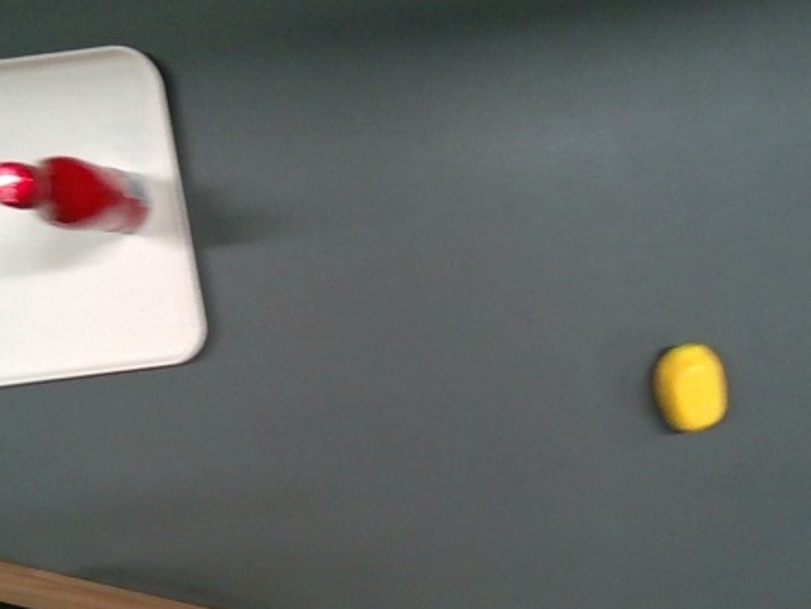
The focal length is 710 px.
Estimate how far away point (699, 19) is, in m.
0.595
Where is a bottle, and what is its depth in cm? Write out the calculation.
Pixel: (74, 192)
Edges: (57, 223), (75, 159)
Size in the image = √((75 − 57)² + (223 − 159)²) = 66 px
Actual size ≈ 4.5 cm
Distance from the camera = focal length × actual size ÷ size in the image = 710 × 4.5 ÷ 66 = 48.4 cm
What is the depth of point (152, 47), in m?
0.585
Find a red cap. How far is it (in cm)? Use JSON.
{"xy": [13, 183], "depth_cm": 42.7}
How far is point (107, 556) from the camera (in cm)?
68.1
